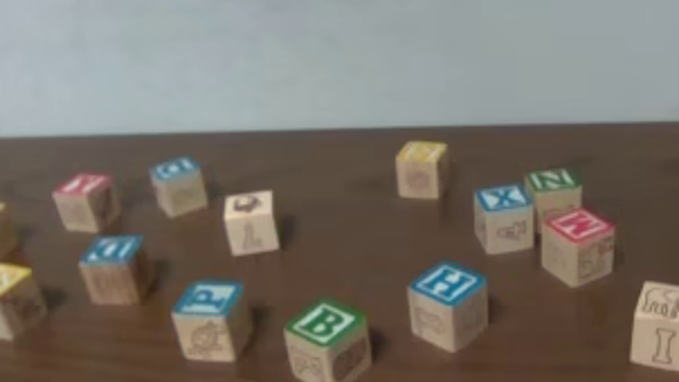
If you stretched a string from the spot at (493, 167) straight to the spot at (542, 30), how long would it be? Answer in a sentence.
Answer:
Taking depth into account, the spot at (493, 167) and the spot at (542, 30) are 120 mm apart.
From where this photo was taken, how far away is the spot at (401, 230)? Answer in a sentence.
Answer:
Relative to the camera, the spot at (401, 230) sits at a depth of 480 mm.
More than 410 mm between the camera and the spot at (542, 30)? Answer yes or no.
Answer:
Yes.
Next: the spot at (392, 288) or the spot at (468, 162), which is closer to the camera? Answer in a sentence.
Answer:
Checking the spot at (392, 288) against the spot at (468, 162), the one with less depth is the spot at (392, 288).
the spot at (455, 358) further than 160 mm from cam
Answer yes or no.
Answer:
Yes.
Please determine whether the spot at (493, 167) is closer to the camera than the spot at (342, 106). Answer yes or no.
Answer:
Yes.
